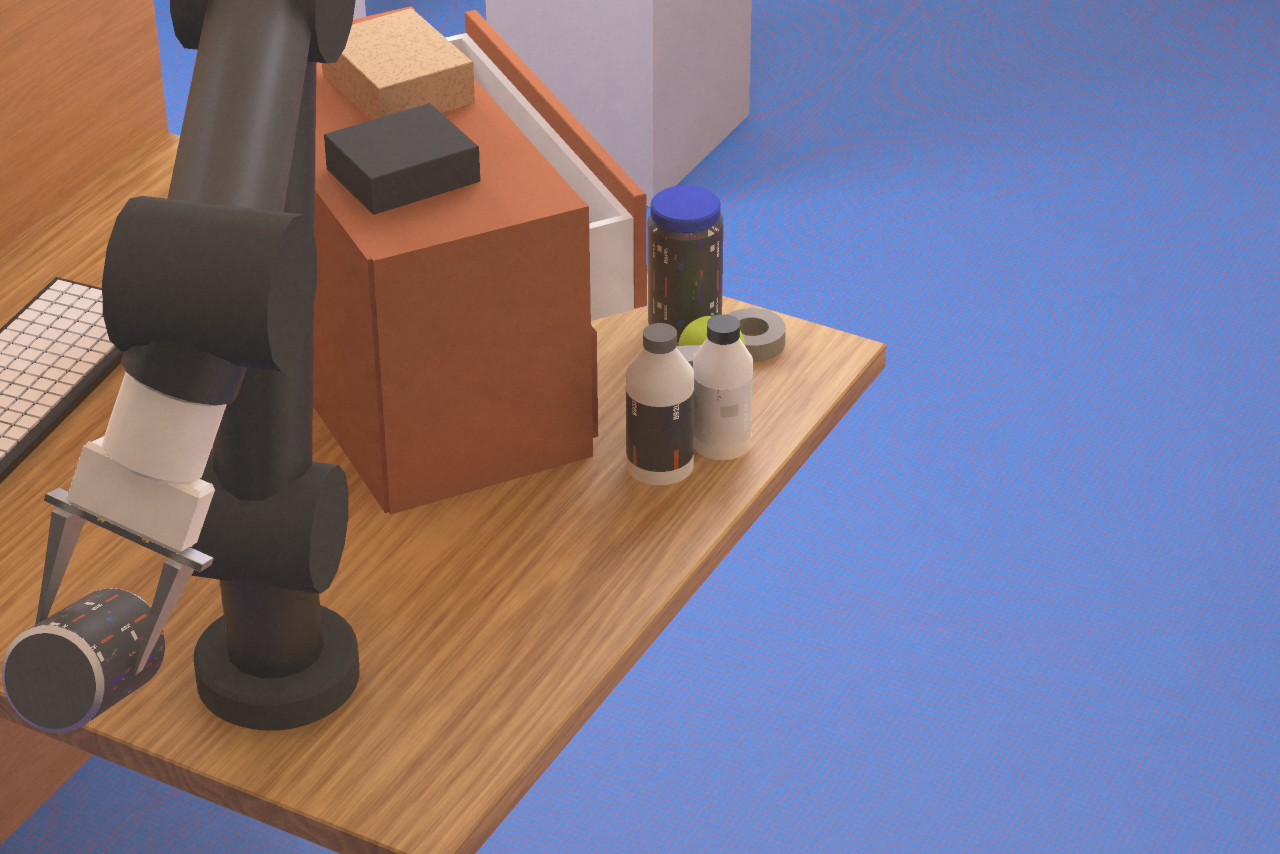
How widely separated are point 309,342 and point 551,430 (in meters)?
0.424

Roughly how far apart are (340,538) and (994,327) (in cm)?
192.3

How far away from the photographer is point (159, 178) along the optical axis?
3.114 metres

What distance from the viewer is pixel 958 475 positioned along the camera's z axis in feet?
12.688

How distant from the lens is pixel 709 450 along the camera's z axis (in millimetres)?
2704

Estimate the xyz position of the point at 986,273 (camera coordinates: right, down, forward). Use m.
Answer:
(0.500, -0.221, 4.260)

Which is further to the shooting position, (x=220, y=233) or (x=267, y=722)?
(x=267, y=722)

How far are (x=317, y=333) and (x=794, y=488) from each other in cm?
126.3

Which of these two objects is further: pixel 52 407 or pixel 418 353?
pixel 52 407

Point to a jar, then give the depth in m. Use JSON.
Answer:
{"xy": [684, 256], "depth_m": 2.796}

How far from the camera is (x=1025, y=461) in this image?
153.21 inches

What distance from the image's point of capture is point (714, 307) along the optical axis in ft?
9.338

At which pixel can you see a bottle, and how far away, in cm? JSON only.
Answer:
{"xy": [722, 391], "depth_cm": 266.1}

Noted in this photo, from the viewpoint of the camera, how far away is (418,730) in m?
2.409

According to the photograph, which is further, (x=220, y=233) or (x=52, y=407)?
(x=52, y=407)

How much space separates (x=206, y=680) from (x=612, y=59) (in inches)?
80.58

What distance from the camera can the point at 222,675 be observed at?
2.412m

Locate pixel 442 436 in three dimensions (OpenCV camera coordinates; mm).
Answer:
(-175, 8, 2620)

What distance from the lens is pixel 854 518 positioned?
12.446ft
